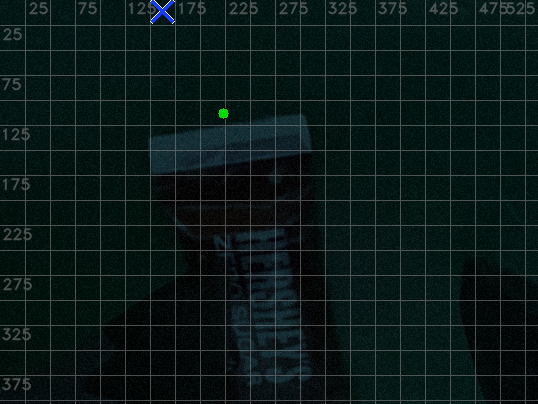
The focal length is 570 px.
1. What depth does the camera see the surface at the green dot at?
around 110 millimetres
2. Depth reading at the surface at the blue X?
around 105 millimetres
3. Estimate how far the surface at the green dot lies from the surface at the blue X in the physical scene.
around 22 millimetres
